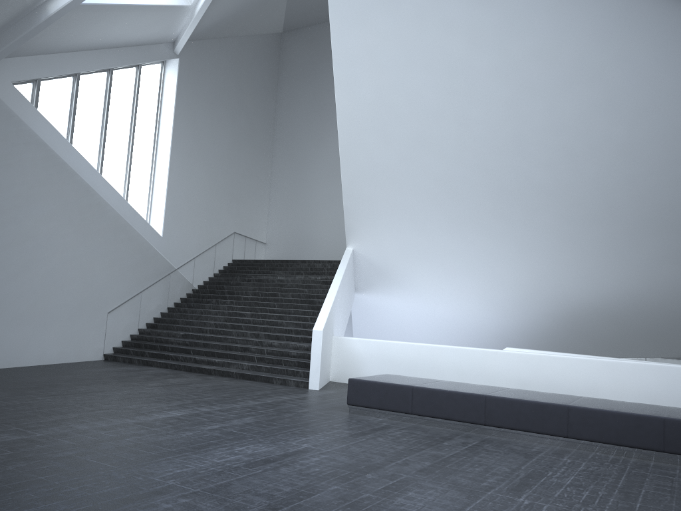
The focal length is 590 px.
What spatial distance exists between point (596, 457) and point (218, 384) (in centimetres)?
750

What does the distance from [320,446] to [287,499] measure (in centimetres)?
211

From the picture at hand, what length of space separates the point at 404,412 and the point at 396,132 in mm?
7203

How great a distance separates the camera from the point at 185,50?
1953cm

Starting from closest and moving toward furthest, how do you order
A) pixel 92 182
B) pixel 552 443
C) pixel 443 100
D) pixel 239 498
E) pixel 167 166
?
pixel 239 498 < pixel 552 443 < pixel 443 100 < pixel 92 182 < pixel 167 166

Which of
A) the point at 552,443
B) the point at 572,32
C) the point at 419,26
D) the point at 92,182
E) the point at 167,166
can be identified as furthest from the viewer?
the point at 167,166

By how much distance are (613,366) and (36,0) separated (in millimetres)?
12428

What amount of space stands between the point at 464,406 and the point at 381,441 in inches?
67.8

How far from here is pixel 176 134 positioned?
19.2 metres

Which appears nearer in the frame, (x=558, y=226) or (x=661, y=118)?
(x=661, y=118)

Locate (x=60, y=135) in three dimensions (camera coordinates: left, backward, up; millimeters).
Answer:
(6696, -14122, 2874)

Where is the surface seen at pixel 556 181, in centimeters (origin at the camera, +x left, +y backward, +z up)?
(-456, -1248, 155)

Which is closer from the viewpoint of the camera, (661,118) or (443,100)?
(661,118)

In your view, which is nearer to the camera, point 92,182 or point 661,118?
point 661,118

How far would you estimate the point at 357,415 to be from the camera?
9543 millimetres

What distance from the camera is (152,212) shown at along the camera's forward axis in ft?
61.5

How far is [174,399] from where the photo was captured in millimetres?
9964

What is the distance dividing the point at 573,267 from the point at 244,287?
10558 mm

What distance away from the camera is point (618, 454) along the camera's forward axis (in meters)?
7.69

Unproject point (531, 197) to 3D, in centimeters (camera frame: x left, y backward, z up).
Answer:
(-424, -1314, 130)

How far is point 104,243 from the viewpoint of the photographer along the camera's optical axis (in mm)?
15855

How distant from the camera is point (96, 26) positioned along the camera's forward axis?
1371 cm

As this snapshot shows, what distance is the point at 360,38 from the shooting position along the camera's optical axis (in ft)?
41.6
